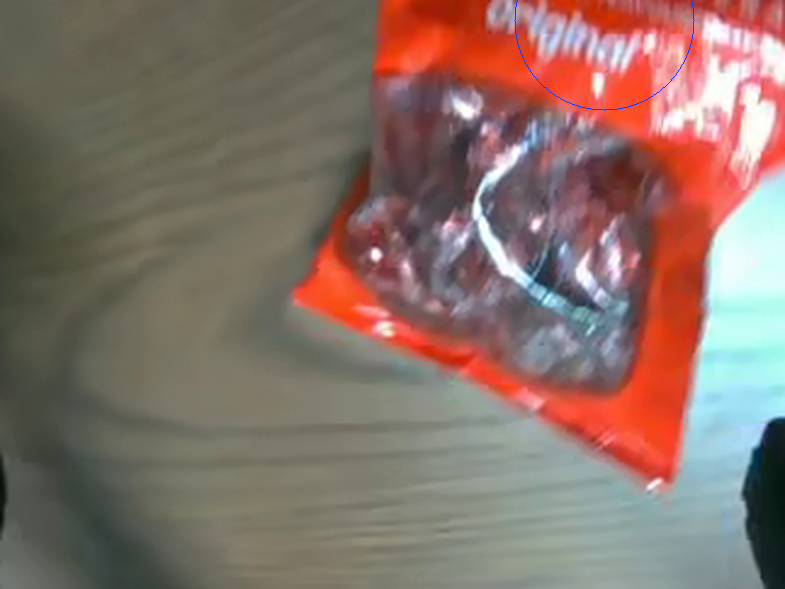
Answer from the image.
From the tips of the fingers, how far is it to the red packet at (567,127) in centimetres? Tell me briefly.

About 9.7 cm.

